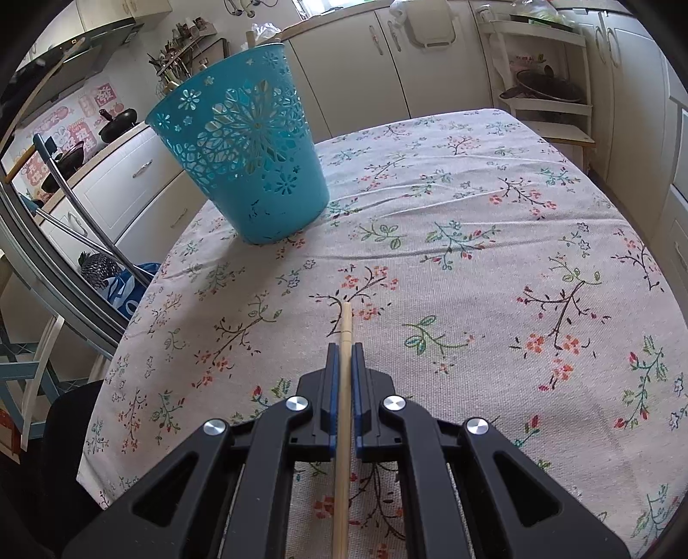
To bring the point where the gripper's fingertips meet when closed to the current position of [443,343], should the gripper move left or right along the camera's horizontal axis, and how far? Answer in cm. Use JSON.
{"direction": "right", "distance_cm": 4.6}

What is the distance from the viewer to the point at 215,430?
0.062m

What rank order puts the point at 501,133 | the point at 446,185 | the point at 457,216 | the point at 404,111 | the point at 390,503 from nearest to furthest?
the point at 390,503 → the point at 457,216 → the point at 446,185 → the point at 501,133 → the point at 404,111

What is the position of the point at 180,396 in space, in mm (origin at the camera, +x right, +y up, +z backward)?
(-117, -77, -150)

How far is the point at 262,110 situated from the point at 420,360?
0.190 meters

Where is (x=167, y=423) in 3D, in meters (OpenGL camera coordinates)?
(-0.125, -0.095, -0.136)

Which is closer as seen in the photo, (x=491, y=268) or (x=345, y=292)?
(x=491, y=268)

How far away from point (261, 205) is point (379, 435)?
18.9 cm

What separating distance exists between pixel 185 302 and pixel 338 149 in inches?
10.91

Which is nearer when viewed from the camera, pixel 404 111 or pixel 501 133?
pixel 501 133

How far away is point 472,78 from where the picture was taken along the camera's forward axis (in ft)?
2.319

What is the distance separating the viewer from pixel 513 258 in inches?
5.26

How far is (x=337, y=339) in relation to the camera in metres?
0.143

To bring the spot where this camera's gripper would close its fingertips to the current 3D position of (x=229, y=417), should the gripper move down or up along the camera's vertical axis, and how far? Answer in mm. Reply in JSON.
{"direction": "down", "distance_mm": 38}

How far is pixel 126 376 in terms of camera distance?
0.181m

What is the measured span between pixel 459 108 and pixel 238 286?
3.699 feet

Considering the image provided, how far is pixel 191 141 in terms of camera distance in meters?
0.146

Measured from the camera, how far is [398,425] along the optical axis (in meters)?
0.072

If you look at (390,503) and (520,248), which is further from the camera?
(520,248)

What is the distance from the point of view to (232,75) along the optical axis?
0.398 ft

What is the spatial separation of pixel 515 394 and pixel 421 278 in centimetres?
8.4

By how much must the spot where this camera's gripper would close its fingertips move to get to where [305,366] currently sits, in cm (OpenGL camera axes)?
(-2.3, -0.6, -0.9)

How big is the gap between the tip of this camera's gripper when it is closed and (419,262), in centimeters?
7.5

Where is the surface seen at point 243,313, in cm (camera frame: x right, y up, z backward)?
(-7.5, -1.9, -18.4)

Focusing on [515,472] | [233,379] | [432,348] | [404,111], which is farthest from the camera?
[404,111]

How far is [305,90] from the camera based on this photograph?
3.018ft

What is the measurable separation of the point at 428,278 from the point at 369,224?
7.4 cm
